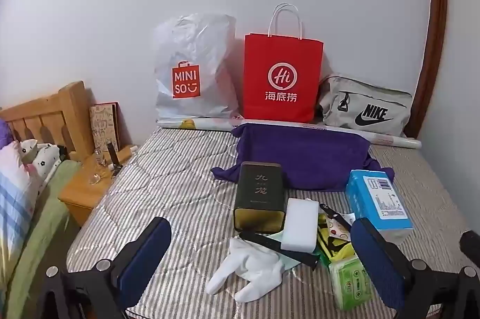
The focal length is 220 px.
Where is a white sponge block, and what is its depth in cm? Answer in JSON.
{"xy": [300, 220], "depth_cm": 30.6}
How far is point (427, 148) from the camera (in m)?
0.701
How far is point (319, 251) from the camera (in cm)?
30.2
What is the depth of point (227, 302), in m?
0.245
